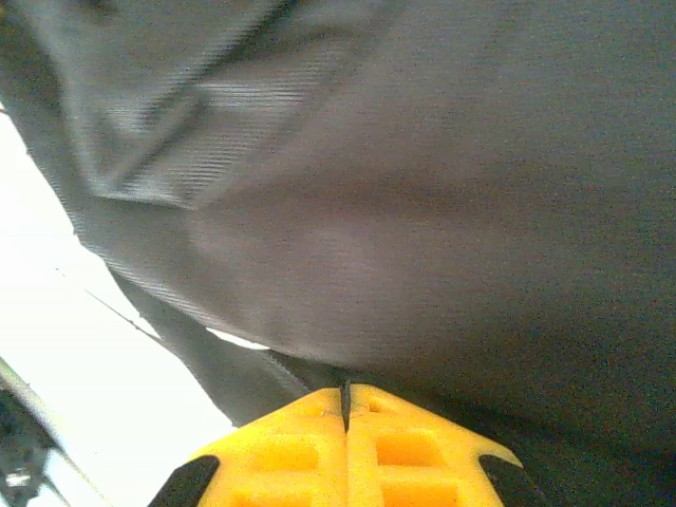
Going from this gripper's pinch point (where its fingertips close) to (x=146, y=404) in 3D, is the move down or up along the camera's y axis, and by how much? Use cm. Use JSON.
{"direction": "down", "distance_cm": 6.0}

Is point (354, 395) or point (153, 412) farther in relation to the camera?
point (153, 412)

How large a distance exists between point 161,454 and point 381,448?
9.51 inches

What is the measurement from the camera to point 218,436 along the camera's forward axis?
23.7 centimetres

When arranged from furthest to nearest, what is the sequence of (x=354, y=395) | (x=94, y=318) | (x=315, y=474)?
(x=94, y=318)
(x=354, y=395)
(x=315, y=474)

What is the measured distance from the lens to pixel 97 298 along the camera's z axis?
299mm

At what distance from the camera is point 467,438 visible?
0.068 m

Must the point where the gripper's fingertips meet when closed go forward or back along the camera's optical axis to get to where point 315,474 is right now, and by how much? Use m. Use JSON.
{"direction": "back", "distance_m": 0.032}

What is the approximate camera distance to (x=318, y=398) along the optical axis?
0.084 meters

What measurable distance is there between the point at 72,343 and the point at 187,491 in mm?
314

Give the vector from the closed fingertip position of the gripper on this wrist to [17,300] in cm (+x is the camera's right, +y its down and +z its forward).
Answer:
(-27.6, 0.2, 26.0)

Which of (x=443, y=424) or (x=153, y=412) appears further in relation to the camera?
(x=153, y=412)

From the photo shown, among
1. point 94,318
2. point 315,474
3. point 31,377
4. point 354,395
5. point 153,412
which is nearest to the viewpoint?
point 315,474

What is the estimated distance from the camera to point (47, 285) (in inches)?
13.06

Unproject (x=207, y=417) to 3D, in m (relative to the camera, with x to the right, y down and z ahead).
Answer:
(-0.076, 0.093, 0.242)

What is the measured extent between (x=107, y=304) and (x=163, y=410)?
0.290 feet

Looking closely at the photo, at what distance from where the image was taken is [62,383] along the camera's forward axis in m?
0.315

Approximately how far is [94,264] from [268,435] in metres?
0.285

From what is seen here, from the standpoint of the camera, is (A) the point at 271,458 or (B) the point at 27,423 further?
(B) the point at 27,423

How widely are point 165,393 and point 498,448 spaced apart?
0.796 feet

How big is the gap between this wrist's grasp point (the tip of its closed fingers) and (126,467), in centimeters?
25.4

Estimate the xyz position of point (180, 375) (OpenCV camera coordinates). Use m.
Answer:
(-0.096, 0.072, 0.254)

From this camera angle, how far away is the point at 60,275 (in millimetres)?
323

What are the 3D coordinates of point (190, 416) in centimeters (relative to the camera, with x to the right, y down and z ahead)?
(-8.8, 9.5, 24.9)

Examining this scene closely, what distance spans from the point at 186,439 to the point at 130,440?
54 millimetres

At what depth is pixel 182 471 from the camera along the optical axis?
0.061 meters

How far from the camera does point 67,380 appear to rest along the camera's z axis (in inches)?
12.32
